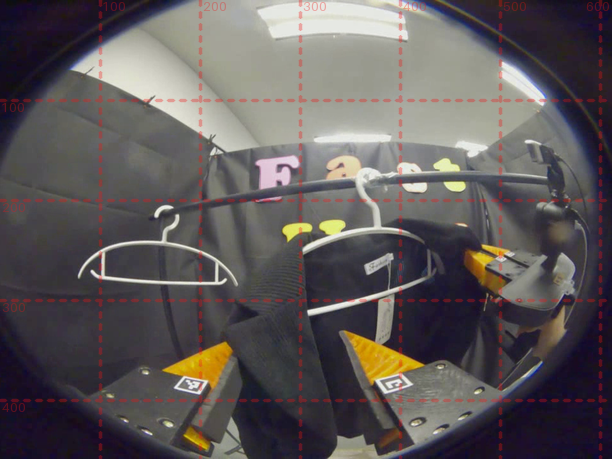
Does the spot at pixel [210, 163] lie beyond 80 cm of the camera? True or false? true
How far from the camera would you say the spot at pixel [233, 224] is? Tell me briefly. Maybe 115 cm.
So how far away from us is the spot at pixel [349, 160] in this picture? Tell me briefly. Roughly 117 cm.
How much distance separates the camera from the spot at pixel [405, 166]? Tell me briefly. I'd say 106 cm.
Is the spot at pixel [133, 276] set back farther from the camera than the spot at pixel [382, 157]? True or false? false
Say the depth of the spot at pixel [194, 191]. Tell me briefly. It's 114 cm away.
